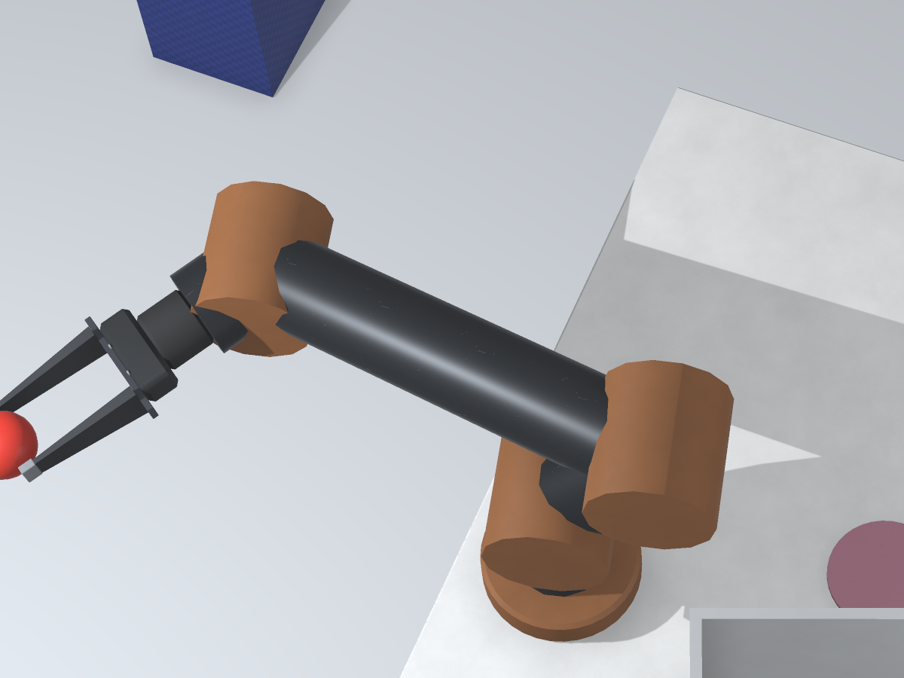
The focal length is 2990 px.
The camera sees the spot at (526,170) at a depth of 368 centimetres.
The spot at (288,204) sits 263 centimetres from the camera.
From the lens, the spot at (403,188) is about 368 centimetres away.
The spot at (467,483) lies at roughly 349 centimetres from the camera.
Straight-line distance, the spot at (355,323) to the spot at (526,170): 116 centimetres.
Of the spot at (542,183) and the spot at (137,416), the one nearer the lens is the spot at (137,416).
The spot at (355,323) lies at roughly 255 centimetres from the camera.
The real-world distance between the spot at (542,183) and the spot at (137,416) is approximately 114 centimetres.
